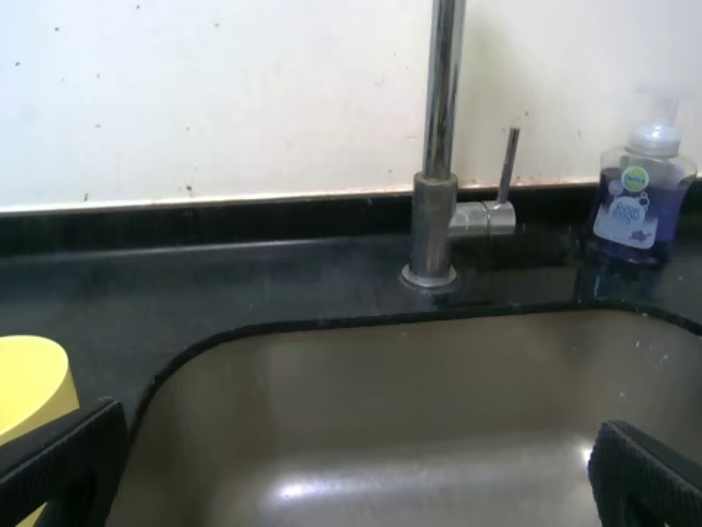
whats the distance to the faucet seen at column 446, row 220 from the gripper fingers Roughly 33.2 cm.
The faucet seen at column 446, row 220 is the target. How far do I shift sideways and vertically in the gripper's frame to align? 6.9 cm right / 8.3 cm down.
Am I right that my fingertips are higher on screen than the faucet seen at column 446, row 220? No.
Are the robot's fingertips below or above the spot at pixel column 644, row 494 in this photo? Above.
